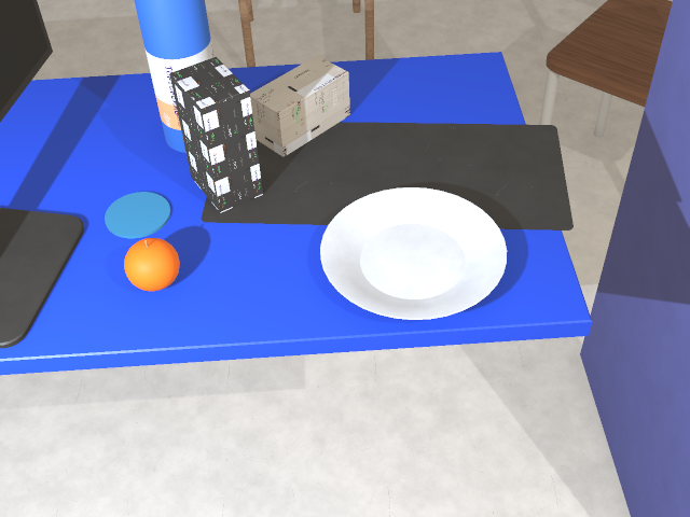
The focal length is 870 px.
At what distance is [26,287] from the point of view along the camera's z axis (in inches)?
41.55

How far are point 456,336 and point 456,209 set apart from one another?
0.613 feet

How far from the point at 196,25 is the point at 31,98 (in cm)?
38.0

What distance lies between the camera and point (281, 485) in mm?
1796

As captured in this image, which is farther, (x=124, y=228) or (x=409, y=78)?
(x=409, y=78)

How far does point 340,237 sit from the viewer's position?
3.570 feet

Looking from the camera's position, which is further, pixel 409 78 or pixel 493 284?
pixel 409 78

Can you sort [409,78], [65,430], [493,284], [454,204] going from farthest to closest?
[65,430] > [409,78] > [454,204] > [493,284]

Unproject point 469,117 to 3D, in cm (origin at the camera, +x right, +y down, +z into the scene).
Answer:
(18.3, -20.6, 127.8)

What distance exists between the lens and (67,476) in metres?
1.826

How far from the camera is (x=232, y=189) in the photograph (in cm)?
113.5

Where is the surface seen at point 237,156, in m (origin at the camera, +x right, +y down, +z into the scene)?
(-0.136, -0.129, 1.106)

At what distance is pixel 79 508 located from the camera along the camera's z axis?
177.3 centimetres

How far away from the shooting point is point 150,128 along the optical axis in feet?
4.212

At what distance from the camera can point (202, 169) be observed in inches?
44.77

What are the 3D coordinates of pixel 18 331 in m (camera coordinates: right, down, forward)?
(-0.377, 0.084, 1.007)

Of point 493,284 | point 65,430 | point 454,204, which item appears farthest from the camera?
point 65,430

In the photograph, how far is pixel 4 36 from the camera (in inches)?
41.15

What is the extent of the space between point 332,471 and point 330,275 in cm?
88.8

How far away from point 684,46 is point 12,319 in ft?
3.403

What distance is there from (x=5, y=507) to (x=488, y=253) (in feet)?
4.064

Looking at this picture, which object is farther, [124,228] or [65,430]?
[65,430]

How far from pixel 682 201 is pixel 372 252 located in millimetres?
581
